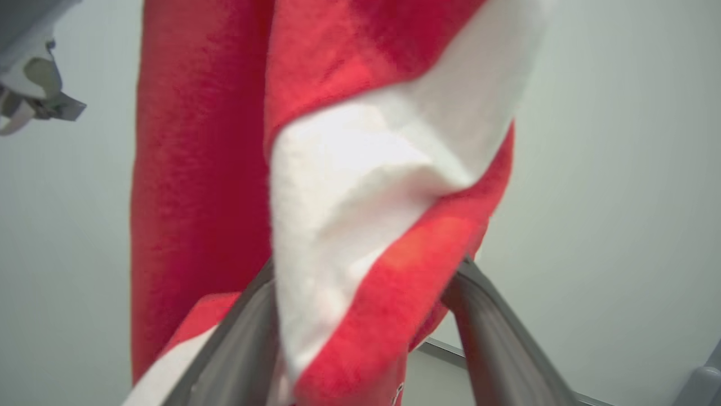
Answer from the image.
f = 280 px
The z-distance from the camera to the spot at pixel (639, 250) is 0.404 meters.
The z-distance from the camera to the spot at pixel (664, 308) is 0.404 meters.
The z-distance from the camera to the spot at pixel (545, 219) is 0.459 meters.
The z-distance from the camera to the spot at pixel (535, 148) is 0.438 meters.
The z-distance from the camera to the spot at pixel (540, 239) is 0.471 meters.
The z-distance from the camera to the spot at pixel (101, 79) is 0.530 meters.
